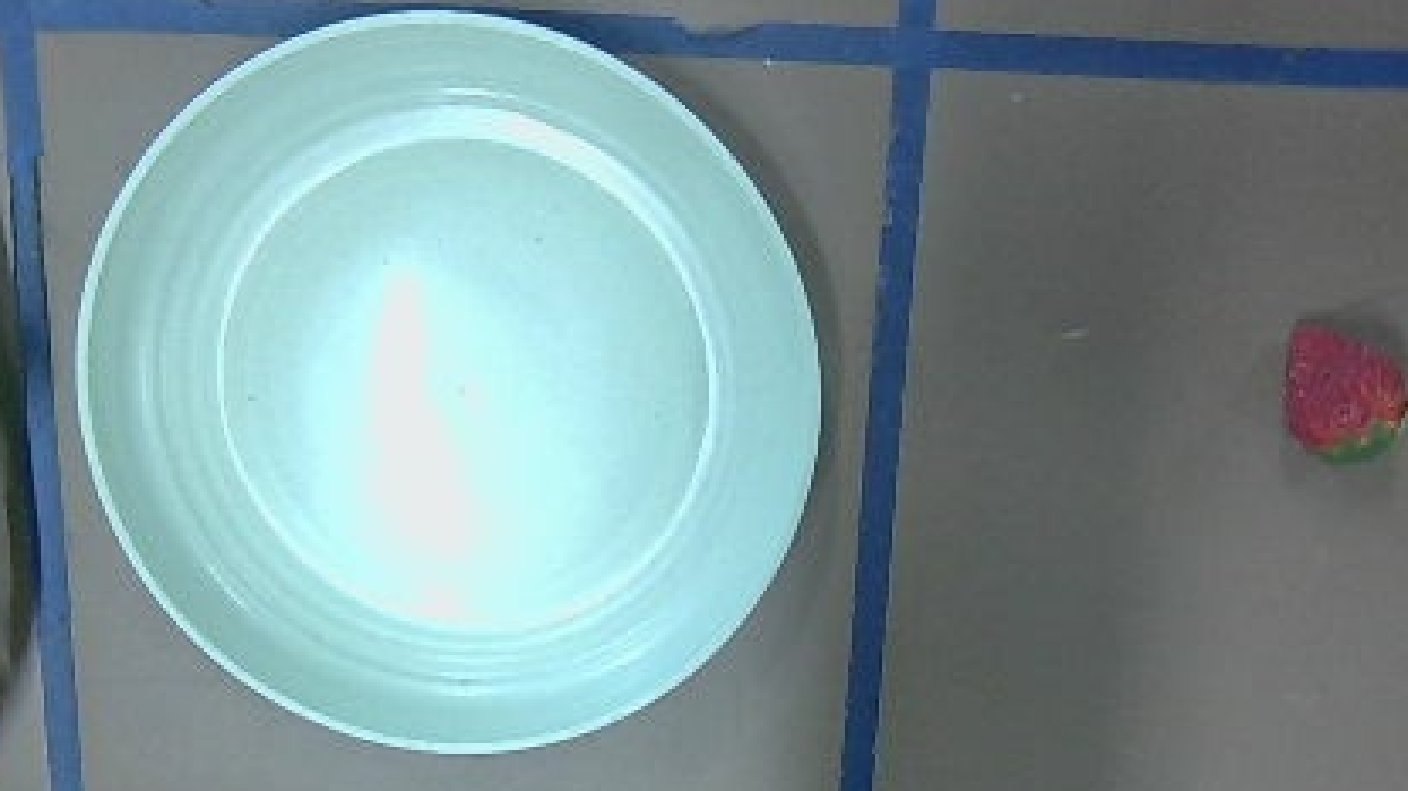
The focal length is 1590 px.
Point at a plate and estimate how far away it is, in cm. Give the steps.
Position in the image: (449, 371)
Edge pixels: (114, 214), (785, 549)
Size in the image = sqrt((785 - 114)^2 + (549 - 214)^2) = 750 px
True size: about 19.6 cm
Distance = focal length * true size / size in the image = 1590 * 19.6 / 750 = 41.6 cm
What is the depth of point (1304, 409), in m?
0.43
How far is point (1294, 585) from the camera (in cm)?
46.1
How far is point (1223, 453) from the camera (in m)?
0.45
